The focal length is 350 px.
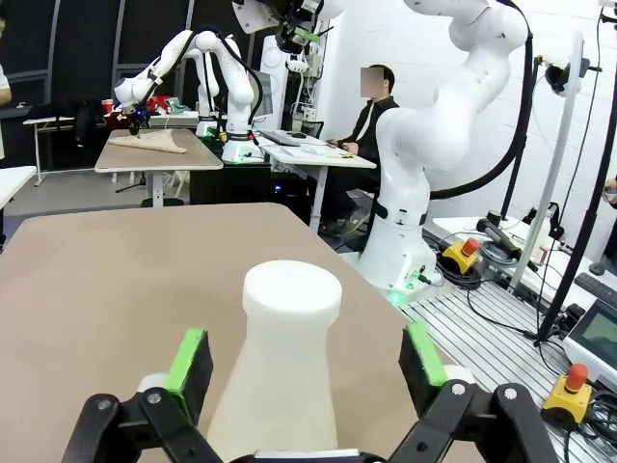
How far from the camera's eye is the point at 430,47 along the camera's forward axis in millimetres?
2750

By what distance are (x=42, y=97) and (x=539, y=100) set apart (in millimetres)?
5103

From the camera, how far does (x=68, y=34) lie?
296.1 centimetres

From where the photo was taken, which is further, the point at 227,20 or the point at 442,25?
the point at 227,20

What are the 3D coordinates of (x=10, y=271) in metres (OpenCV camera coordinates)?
(-0.456, 0.052, 0.394)

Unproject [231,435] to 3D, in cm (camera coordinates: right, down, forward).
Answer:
(-5.1, 13.4, 20.7)

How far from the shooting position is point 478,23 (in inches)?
22.57

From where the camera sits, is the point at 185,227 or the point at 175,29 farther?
the point at 175,29

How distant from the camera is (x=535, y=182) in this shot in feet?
6.838

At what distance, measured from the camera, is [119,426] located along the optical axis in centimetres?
8.4

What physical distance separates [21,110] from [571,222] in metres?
5.551

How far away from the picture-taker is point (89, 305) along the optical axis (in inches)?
14.94

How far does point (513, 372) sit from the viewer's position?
546mm

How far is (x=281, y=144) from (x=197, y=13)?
292.3cm

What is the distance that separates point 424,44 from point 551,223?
77.32 inches

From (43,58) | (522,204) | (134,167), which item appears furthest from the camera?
(43,58)

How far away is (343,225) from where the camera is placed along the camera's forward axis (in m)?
2.660

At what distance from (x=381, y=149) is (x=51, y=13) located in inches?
179.12

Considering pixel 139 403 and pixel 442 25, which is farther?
pixel 442 25

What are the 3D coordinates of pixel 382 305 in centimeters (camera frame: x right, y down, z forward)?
(10.6, 9.6, 48.3)

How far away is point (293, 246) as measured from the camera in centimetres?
61.5

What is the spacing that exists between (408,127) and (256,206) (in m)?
0.366

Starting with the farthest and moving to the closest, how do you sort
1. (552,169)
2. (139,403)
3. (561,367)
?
(552,169), (561,367), (139,403)
